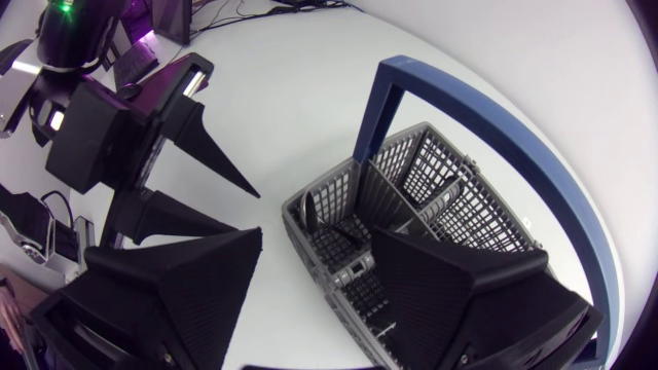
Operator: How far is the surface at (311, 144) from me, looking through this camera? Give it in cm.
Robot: roughly 33.7 centimeters
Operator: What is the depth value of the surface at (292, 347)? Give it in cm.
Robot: roughly 19.6 centimeters
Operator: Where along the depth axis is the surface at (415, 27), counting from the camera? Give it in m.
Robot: roughly 0.528 meters
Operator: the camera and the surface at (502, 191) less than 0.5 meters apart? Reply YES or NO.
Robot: YES
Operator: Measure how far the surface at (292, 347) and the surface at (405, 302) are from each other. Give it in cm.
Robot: roughly 19.5 centimeters
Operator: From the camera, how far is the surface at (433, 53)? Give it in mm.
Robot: roughly 480 millimeters
